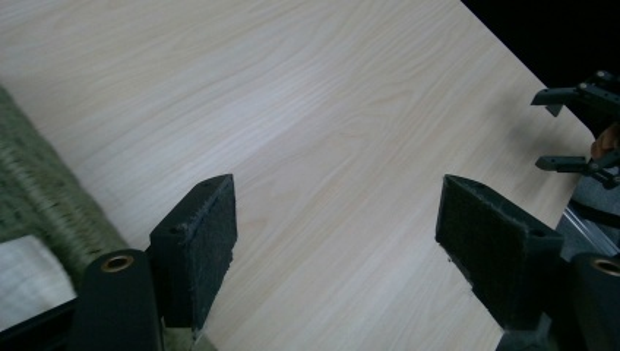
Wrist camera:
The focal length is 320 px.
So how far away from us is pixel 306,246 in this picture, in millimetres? Close to 279 mm.
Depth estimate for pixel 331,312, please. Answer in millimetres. Looks like 266 mm.
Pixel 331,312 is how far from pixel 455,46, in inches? Approximately 15.5 in.
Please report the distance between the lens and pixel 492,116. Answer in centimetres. Approximately 41.3 cm.
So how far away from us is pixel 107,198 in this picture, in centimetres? Around 24.4 cm.
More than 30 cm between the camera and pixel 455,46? yes
